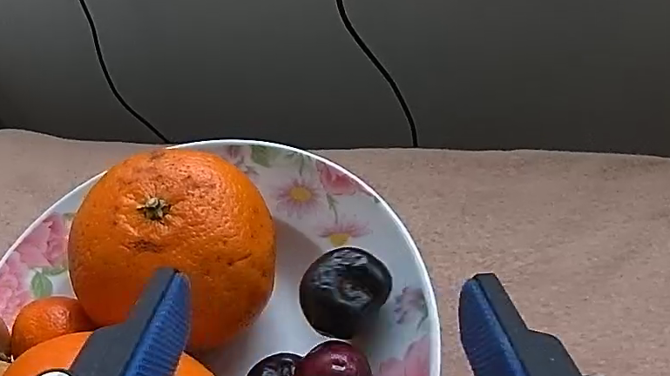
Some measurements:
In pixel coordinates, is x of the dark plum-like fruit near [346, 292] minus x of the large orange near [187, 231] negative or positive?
positive

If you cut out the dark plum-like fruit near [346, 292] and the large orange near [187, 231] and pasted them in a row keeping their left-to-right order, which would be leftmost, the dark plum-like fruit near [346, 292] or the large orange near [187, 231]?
the large orange

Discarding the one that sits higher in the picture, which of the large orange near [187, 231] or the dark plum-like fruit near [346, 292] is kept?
the dark plum-like fruit

